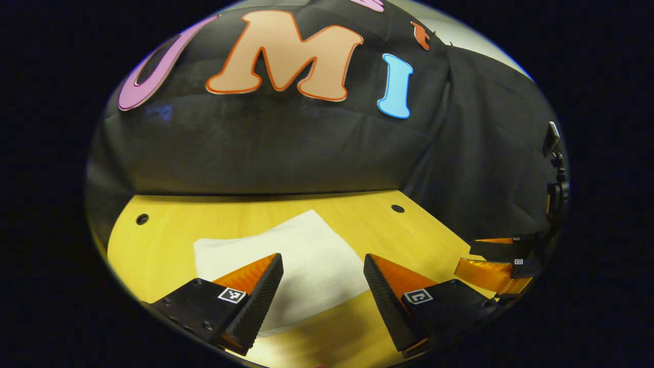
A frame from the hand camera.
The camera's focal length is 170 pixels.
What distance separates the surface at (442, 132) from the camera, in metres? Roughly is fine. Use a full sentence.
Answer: The distance from the camera to the surface at (442, 132) is 0.53 m.
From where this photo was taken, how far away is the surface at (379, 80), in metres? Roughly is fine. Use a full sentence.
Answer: The surface at (379, 80) appears at a camera distance of 0.31 m.
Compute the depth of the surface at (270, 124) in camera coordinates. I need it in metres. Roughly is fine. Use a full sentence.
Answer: The distance from the camera to the surface at (270, 124) comes out to 0.29 m.
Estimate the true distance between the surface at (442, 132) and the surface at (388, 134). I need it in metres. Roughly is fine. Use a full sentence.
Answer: The real-world distance between the surface at (442, 132) and the surface at (388, 134) is approximately 0.34 m.
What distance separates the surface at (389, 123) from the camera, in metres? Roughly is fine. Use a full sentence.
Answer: The image puts the surface at (389, 123) at a depth of 0.40 m.
